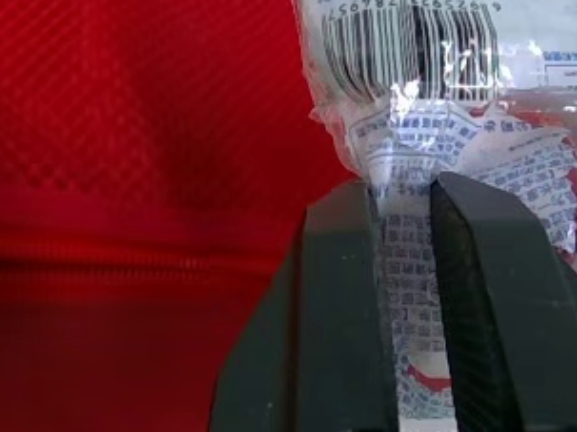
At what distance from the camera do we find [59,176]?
0.158 meters

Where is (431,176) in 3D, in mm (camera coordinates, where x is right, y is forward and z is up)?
(20, 105, 6)

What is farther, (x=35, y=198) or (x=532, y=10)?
(x=35, y=198)

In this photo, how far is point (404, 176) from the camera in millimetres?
104

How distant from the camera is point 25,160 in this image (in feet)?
0.508

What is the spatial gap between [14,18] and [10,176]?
40 millimetres

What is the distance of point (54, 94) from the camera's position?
16.5 cm

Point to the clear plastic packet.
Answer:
(522,111)

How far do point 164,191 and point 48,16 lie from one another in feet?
0.163

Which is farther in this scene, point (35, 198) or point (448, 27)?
point (35, 198)

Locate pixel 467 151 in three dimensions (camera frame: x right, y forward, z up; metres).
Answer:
(0.026, 0.105, 0.009)

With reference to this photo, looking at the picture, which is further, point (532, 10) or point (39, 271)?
point (39, 271)

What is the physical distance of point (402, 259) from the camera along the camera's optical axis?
10.6 cm

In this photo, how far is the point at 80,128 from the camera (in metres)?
0.165

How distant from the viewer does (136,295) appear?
160 millimetres

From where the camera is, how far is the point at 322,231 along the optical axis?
83mm

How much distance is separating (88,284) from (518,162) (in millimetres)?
91
